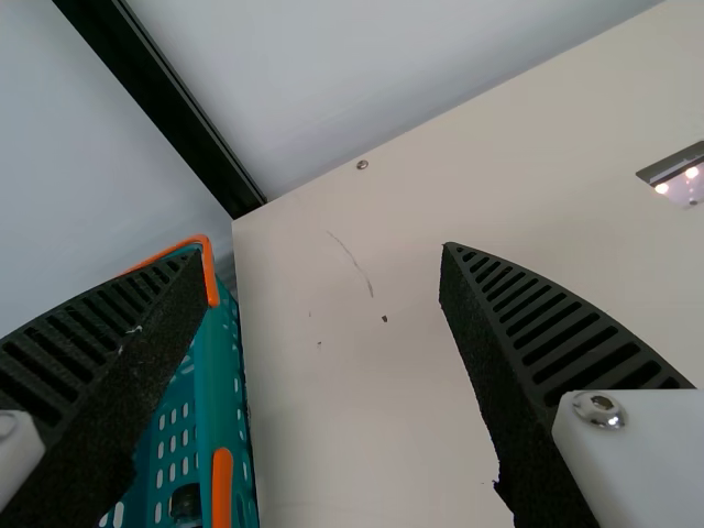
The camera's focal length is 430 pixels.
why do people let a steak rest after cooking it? resting helps the meat hold on to its juices when you cut it.
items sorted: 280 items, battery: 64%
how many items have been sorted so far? 280 items have been sorted so far.
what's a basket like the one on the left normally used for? it's normally used for holding and carrying things.
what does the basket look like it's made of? plastic
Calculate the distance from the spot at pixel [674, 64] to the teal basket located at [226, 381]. 19.3 inches.
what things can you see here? a teal basket, a pale tabletop, white walls, gripper fingers
